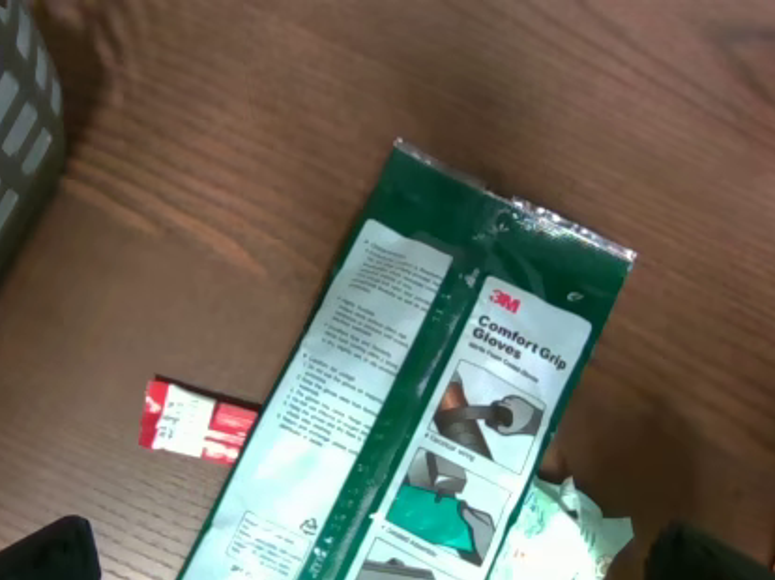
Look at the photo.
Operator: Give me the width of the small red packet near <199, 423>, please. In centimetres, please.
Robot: 3.1 cm.
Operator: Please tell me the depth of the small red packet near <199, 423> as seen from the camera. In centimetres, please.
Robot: 30.4 cm.
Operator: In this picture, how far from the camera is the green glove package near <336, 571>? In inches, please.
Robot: 11.2 in.
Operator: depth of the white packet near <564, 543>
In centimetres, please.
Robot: 29.4 cm.
